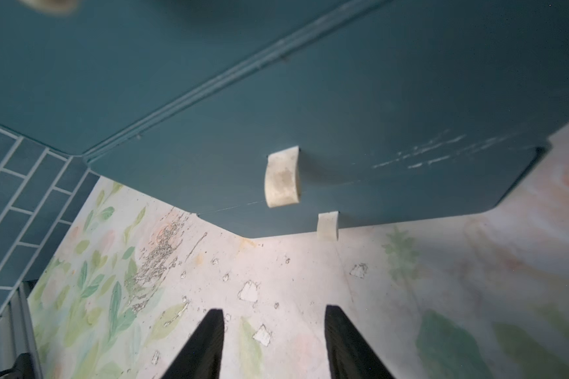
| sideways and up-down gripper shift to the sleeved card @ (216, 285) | no sleeved card in this image |
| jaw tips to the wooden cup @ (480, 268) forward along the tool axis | wooden cup not visible |
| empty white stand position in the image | empty white stand not found |
| fingertip-to-lowest handles @ (327, 225) distance | 68 millimetres |
